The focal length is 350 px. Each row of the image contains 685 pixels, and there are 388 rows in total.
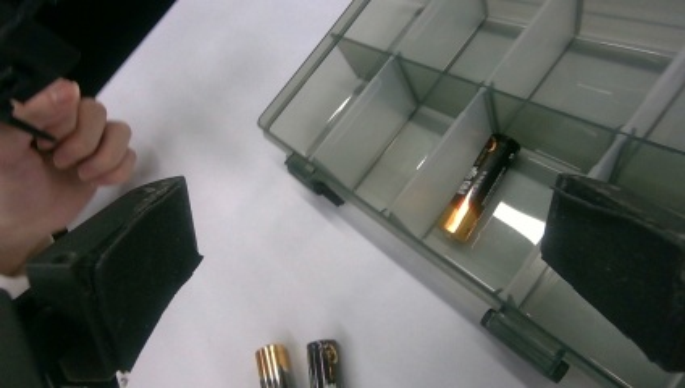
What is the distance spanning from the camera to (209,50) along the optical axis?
1.093 ft

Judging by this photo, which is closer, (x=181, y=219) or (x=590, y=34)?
(x=181, y=219)

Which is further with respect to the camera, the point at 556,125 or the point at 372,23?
the point at 372,23

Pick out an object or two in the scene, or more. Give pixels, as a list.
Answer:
- clear grey plastic compartment box [519,105]

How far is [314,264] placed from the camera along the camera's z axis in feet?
0.62

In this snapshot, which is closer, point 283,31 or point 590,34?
point 590,34

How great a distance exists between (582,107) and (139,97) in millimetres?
386

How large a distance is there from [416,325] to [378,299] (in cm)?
2.1

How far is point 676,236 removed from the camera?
0.06 metres

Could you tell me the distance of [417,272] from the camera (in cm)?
16.1

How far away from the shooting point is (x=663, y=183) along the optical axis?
115 millimetres

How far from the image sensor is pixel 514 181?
0.16 meters

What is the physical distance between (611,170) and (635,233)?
7.3 cm

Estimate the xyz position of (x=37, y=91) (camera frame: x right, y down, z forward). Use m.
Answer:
(-0.140, -0.047, 0.160)

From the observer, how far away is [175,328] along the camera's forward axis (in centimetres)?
21.7

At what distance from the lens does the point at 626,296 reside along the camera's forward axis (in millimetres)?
65

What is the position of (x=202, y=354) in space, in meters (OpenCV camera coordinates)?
(-0.079, 0.092, 0.199)

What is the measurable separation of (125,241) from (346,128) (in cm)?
11.8
